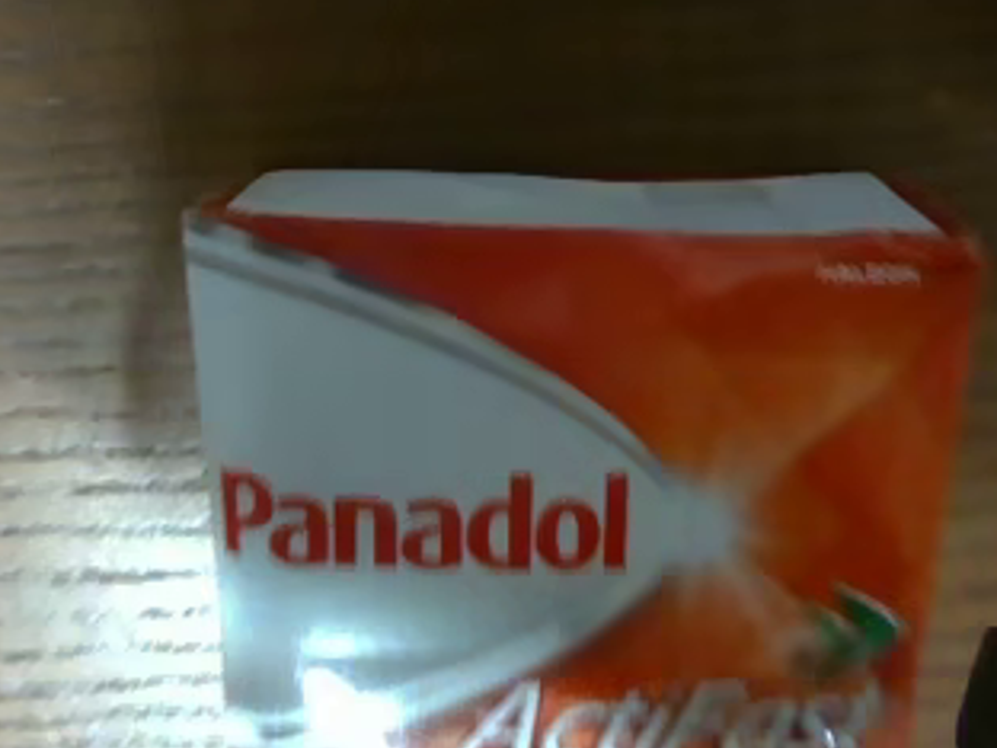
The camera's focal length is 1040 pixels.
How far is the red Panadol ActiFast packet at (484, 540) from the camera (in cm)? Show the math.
Actual size ≈ 6.6 cm
Opposite edges: (218, 540), (937, 540)
Size in pixels = 937 - 218 = 719 px
Depth = focal length × actual size / size in pixels = 1040 × 6.6 / 719 = 9.5 cm
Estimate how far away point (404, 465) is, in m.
0.09
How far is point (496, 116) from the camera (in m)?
0.12
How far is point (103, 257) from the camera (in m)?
0.12
